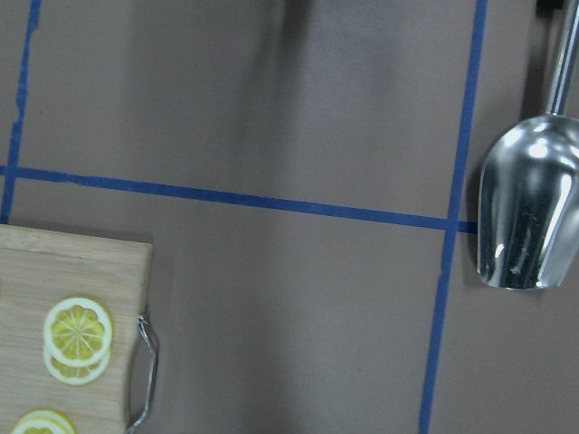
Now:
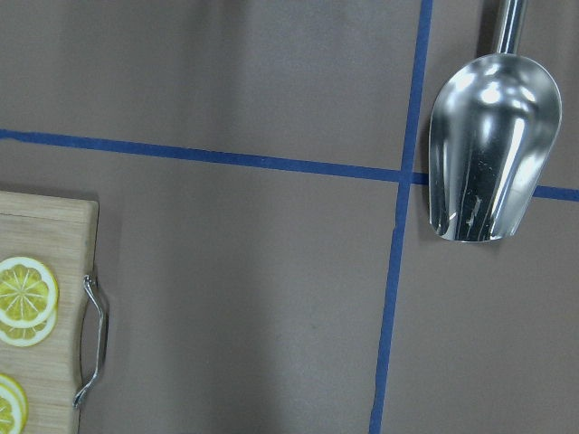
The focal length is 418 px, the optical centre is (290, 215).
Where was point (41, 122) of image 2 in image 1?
[99, 166]
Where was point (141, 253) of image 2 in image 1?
[193, 294]
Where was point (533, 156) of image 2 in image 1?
[578, 210]
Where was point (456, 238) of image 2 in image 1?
[501, 285]
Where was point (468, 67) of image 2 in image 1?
[518, 125]
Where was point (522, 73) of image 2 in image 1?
[570, 133]
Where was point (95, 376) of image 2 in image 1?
[144, 414]
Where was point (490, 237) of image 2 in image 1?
[536, 285]
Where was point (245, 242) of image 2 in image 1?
[294, 286]
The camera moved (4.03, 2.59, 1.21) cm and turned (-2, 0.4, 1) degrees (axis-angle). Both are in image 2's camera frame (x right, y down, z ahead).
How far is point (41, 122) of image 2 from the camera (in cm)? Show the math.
In image 1: (99, 166)
Lens distortion: small
With the camera's turn undone = (99, 166) rotated by (2, -0.4, -1) degrees = (94, 154)
Shift in x = 94 - 41 = 53 px
Pixels from centre = 94 - 290 = -196 px
Depth = (focal length * move right - pixels from centre * move ahead) / shift = (418 * 4.03 - (-196) * 1.21) / 53 = (1684.54 - (-237.16)) / 53 = 1921.7 / 53 = 36.3 cm
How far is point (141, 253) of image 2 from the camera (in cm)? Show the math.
In image 1: (193, 294)
Lens distortion: small
With the camera's turn undone = (193, 294) rotated by (2, -0.4, -1) degrees = (192, 281)
Shift in x = 192 - 141 = 51 px
Pixels from centre = 192 - 290 = -98 px
Depth = (focal length * move right - pixels from centre * move ahead) / shift = (418 * 4.03 - (-98) * 1.21) / 51 = (1684.54 - (-118.58)) / 51 = 1803.12 / 51 = 35.4 cm
